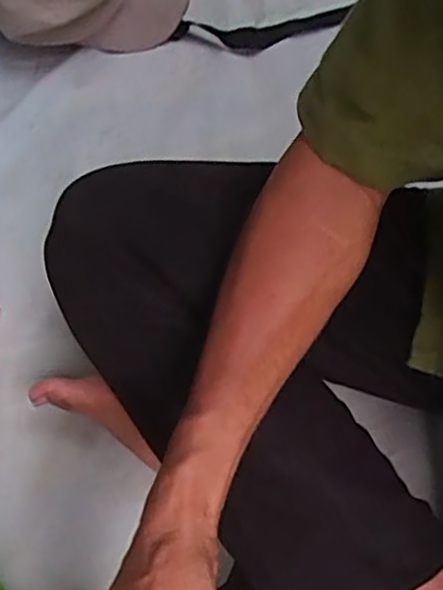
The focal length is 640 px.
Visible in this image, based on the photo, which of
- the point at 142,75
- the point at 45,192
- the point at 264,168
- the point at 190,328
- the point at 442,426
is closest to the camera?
the point at 190,328

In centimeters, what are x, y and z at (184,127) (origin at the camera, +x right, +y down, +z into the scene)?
(-4.5, -19.6, 76.4)

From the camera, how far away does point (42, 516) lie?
1.698 ft

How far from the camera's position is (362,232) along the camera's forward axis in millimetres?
395

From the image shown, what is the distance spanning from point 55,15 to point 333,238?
1.515 ft

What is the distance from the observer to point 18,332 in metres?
0.599

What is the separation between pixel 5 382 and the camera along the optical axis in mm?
569

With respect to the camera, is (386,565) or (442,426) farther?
(442,426)

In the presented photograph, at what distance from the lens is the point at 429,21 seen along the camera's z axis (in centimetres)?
32.3

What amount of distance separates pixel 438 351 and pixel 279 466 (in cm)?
13.2

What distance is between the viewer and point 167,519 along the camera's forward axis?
0.311m

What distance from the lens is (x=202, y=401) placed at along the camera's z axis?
34.3cm

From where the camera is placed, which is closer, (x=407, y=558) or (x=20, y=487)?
(x=407, y=558)

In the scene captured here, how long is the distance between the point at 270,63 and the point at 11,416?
1.697 ft

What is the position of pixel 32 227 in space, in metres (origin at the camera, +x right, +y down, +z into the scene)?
(-0.193, -0.068, 0.644)

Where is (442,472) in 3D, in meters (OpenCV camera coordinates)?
(0.187, 0.151, 0.553)

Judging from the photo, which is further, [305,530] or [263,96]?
[263,96]

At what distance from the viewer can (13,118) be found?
2.356 feet

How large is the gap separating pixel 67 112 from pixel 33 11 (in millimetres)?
109

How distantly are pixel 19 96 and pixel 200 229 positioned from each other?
0.404 meters

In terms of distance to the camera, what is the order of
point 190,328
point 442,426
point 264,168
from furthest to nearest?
point 442,426
point 264,168
point 190,328

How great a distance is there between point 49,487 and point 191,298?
23.5 cm

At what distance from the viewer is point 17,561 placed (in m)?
0.497
